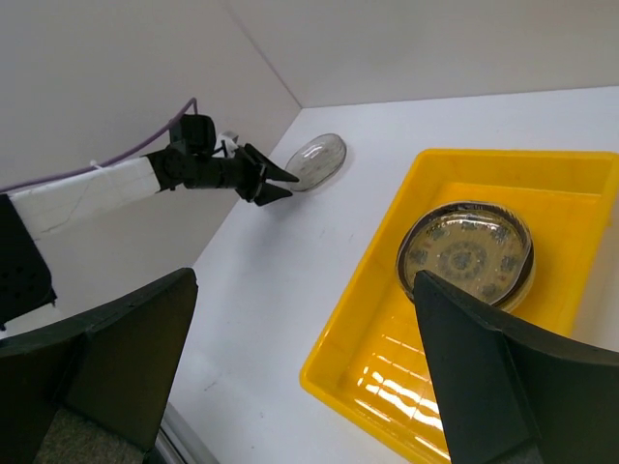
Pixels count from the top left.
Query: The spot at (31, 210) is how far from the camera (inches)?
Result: 16.4 inches
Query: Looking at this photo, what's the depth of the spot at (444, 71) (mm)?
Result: 646 millimetres
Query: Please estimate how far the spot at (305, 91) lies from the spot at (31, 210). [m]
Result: 0.649 metres
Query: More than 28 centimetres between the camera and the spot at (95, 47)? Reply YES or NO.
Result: YES
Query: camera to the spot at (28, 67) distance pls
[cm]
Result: 59.6 centimetres
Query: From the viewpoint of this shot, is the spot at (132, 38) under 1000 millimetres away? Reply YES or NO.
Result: YES
